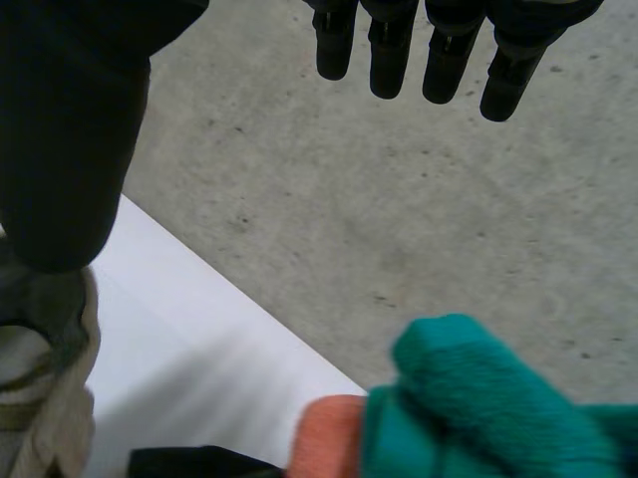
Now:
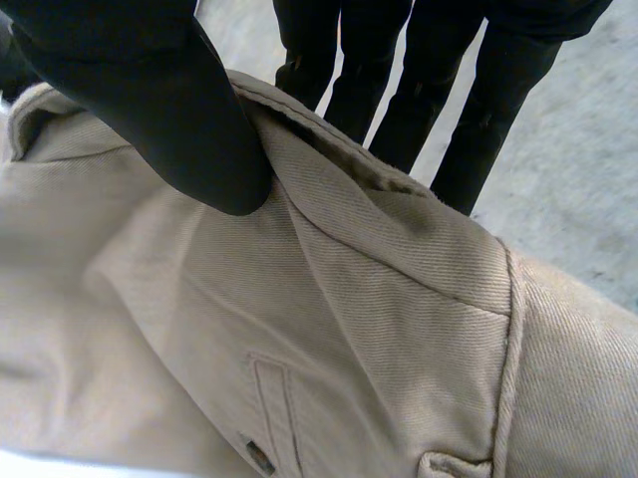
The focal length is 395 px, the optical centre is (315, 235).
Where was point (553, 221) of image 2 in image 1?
[335, 231]
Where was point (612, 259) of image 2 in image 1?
[394, 280]
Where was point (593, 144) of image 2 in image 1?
[378, 138]
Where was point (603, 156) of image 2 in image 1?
[388, 154]
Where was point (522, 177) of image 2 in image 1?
[302, 173]
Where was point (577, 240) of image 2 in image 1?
[360, 256]
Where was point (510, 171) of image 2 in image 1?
[288, 164]
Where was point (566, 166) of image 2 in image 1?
[350, 163]
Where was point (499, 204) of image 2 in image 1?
[275, 206]
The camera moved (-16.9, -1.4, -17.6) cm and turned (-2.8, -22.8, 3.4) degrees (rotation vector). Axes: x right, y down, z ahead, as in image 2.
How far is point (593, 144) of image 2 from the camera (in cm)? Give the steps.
Same point in image 1: (378, 138)
Lens distortion: small
Corrected for the turn = (378, 138) rotated by (2.8, 22.8, -3.4) degrees = (555, 90)
Disparity in y = 90 − 144 = -54 px
Pixels from centre = 90 − 235 = -145 px
Depth = (focal length × move down − pixels from centre × move ahead) ÷ disparity = (395 × (-1.4) − (-145) × (-17.6)) ÷ (-54) = (-553 − 2552) ÷ (-54) = -3105 ÷ (-54) = 57.5 cm
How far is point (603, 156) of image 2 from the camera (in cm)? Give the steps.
Same point in image 1: (388, 154)
Lens distortion: small
Corrected for the turn = (388, 154) rotated by (2.8, 22.8, -3.4) degrees = (569, 107)
Disparity in y = 107 − 156 = -49 px
Pixels from centre = 107 − 235 = -128 px
Depth = (focal length × move down − pixels from centre × move ahead) ÷ disparity = (395 × (-1.4) − (-128) × (-17.6)) ÷ (-49) = (-553 − 2252.8) ÷ (-49) = -2805.8 ÷ (-49) = 57.3 cm
